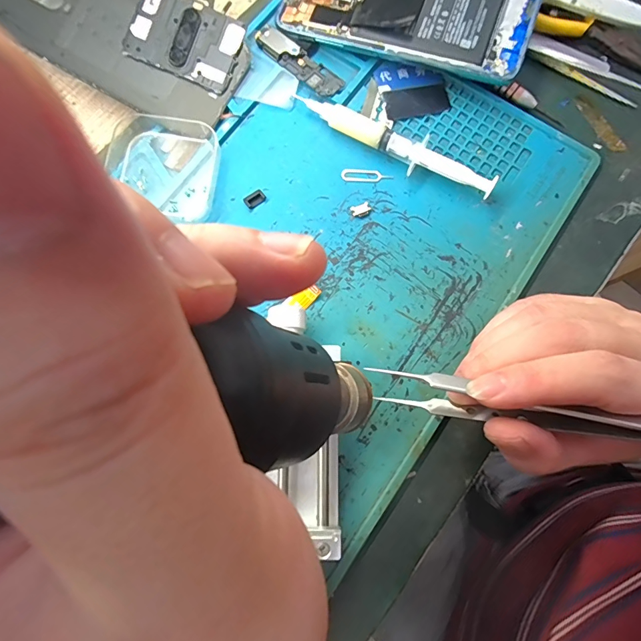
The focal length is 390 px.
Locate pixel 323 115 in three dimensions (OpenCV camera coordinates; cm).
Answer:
(0.2, -13.1, 25.1)

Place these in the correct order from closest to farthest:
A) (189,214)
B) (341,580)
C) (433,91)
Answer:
(341,580) < (189,214) < (433,91)

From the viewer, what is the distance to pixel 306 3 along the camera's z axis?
0.866ft

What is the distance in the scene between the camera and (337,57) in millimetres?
264

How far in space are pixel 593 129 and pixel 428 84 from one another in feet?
0.373

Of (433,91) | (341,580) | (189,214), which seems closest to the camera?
(341,580)

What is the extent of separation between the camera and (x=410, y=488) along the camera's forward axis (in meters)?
0.212

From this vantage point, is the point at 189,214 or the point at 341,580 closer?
the point at 341,580

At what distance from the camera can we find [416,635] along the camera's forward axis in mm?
373

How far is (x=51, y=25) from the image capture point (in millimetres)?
243

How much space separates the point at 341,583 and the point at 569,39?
0.372 metres

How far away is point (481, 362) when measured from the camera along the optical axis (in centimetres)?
16.9

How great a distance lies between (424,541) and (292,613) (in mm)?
181

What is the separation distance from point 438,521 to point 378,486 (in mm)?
37

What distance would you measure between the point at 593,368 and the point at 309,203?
17.4 cm

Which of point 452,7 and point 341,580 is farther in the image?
point 452,7

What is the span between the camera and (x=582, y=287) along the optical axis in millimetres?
238

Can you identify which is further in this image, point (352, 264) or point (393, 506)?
point (352, 264)

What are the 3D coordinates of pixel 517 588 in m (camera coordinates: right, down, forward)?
(0.164, 0.222, 0.324)

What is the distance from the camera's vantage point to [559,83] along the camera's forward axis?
0.890 feet

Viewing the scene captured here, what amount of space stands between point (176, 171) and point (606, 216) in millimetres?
272

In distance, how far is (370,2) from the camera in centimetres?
25.8

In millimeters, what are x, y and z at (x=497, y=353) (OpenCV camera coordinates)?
(76, 14, 167)
